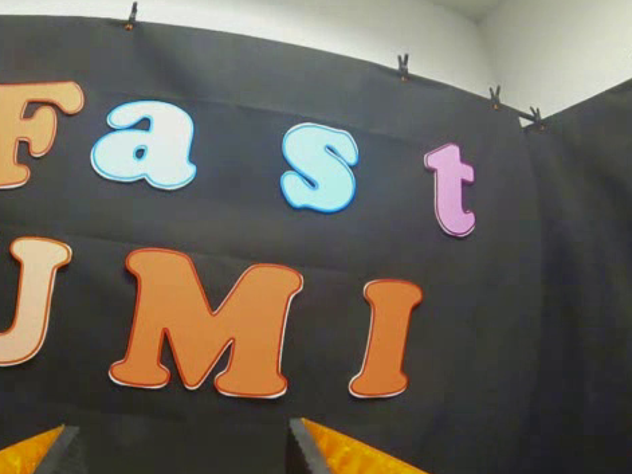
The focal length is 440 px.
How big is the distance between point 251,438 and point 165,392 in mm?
218

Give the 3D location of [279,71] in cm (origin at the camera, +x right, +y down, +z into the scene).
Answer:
(-6.7, -46.3, 99.8)

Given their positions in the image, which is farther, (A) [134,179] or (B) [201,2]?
(B) [201,2]

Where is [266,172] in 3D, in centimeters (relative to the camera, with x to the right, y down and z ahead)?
(-10.3, -15.6, 90.9)

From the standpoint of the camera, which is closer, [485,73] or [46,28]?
[46,28]

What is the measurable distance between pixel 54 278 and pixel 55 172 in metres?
0.253

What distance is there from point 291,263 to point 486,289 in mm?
522

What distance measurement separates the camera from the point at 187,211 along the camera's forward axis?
2.720ft

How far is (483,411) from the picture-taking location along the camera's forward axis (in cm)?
87.8

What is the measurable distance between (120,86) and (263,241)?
517mm

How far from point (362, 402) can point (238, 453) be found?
0.289 m

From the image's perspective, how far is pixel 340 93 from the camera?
1.038 m

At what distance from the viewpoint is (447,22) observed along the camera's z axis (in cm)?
213.5

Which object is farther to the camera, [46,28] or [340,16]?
[340,16]

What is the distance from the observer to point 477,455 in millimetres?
841

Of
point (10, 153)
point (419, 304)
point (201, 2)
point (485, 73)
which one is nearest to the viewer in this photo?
point (10, 153)

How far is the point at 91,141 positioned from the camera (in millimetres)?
786

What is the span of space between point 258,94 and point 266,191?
278 millimetres

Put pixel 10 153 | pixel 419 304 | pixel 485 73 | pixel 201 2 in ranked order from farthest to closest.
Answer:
pixel 485 73, pixel 201 2, pixel 419 304, pixel 10 153

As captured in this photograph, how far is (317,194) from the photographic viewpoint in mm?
933

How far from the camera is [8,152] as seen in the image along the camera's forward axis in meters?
0.716

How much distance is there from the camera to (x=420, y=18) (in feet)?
6.715

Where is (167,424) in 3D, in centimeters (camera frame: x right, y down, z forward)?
(-27.1, 43.4, 74.9)
